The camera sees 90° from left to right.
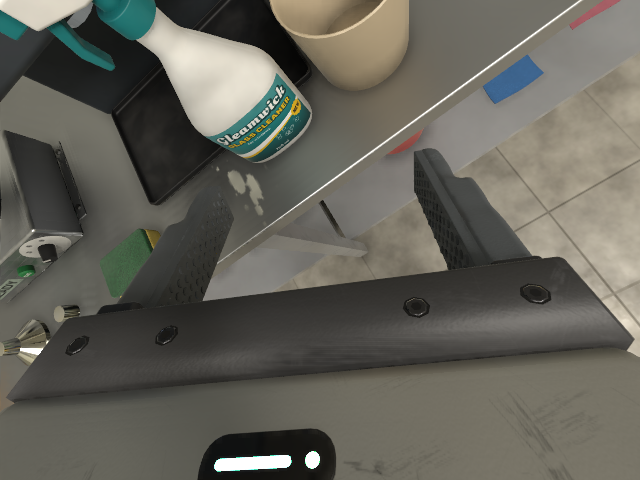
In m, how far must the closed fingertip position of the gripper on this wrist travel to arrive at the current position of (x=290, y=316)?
0.096

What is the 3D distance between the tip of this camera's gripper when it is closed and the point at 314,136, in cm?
26.8

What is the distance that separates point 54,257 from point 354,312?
61.1cm

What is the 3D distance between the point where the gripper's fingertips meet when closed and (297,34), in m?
0.214

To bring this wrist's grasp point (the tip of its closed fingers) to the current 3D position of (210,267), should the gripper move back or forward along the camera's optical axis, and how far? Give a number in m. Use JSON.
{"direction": "back", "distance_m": 0.021}

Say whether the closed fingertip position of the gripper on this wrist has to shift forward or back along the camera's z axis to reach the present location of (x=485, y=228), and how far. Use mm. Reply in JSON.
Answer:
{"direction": "back", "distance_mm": 60}

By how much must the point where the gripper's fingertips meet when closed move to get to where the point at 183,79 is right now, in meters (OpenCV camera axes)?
(-0.111, -0.107, 0.111)

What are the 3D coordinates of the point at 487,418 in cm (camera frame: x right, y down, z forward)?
(2.2, 2.4, 4.3)

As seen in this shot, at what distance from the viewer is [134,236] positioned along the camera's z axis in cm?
44.9

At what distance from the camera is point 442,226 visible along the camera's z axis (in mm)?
109

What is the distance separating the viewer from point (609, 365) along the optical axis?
45 mm

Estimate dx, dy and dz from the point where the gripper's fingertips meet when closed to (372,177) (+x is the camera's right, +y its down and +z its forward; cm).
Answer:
(17.6, -18.3, 91.3)

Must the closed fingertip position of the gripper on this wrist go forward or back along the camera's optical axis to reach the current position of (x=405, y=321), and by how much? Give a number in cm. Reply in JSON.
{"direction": "back", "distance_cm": 9.3}

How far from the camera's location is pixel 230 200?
43.5 cm

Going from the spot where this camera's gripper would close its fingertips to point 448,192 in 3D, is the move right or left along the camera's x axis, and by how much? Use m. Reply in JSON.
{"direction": "right", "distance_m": 0.045}

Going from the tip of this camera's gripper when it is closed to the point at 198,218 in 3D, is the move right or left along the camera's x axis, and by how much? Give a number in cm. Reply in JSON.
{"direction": "left", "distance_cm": 4.8}

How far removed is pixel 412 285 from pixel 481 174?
1.227 m

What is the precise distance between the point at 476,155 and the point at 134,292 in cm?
104.3

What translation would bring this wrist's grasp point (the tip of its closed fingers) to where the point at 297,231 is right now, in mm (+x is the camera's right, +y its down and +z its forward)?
(-44, 8, 498)

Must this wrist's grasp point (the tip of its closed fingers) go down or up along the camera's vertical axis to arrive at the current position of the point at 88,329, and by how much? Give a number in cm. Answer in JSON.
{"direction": "down", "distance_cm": 4.5}
